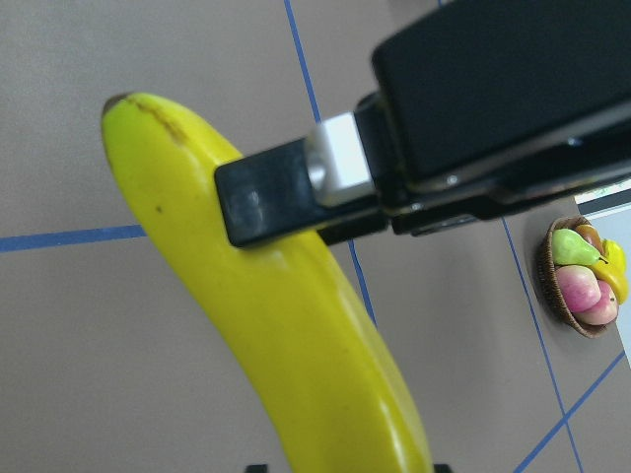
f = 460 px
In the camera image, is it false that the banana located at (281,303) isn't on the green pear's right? no
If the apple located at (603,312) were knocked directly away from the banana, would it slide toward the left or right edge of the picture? right
